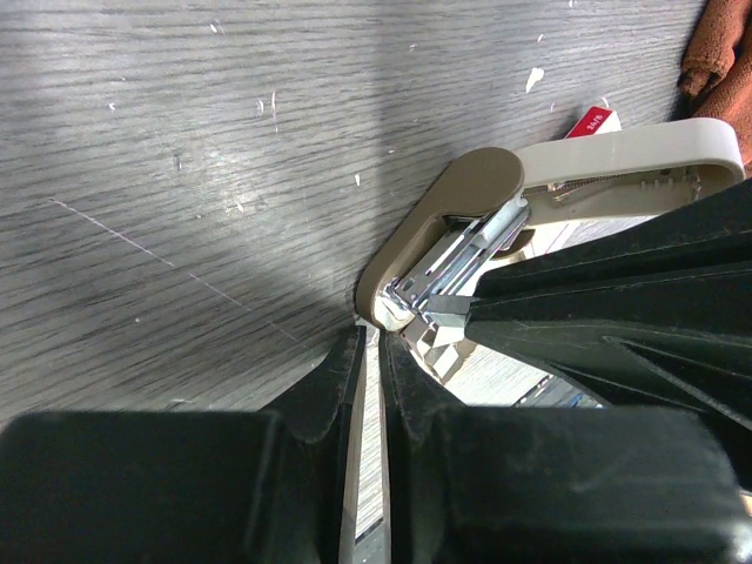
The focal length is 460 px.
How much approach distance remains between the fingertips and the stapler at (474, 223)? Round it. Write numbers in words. Two centimetres
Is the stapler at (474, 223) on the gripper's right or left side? Right
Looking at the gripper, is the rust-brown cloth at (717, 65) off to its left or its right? Right
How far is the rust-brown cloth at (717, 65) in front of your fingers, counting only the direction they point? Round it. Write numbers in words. Fifteen centimetres
